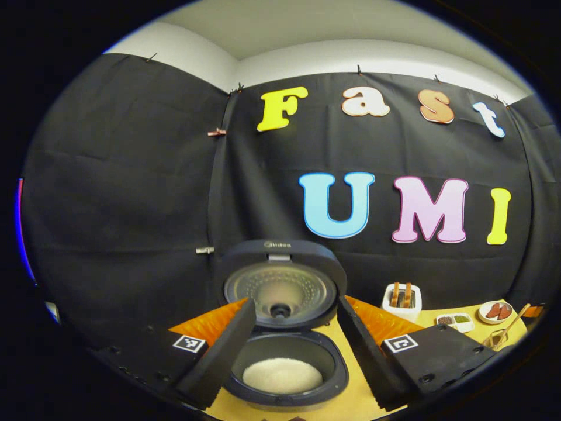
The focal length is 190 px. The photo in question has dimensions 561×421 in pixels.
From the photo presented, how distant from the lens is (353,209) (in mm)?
736

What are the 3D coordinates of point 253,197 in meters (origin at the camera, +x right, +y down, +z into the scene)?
(-0.134, -0.073, 0.911)

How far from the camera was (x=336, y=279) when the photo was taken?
26.7cm

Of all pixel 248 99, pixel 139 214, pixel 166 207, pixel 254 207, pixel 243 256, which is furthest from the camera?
pixel 248 99

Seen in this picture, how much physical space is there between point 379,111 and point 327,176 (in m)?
0.462

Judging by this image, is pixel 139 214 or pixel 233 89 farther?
pixel 233 89

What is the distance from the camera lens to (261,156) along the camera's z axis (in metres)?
0.961

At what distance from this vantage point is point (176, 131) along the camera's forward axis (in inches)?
30.47

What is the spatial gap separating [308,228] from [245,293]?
554 mm

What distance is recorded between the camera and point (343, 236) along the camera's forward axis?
0.742 m

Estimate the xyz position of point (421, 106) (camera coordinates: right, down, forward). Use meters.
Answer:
(0.677, -0.602, 0.582)

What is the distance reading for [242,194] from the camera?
0.947 m

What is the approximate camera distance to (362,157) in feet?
2.401

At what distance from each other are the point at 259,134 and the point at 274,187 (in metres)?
0.387

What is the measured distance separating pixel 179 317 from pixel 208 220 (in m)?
0.616

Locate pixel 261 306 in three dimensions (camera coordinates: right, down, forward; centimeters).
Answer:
(-4.0, 21.0, 31.6)

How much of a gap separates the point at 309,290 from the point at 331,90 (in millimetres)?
1068

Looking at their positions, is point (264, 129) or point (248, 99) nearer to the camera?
point (264, 129)

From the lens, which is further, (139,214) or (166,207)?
(166,207)

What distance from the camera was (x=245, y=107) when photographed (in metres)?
1.049

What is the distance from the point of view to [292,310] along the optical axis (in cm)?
31.4

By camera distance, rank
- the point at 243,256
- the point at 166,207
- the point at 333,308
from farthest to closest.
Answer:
the point at 166,207 → the point at 333,308 → the point at 243,256

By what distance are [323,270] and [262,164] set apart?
80.5 centimetres
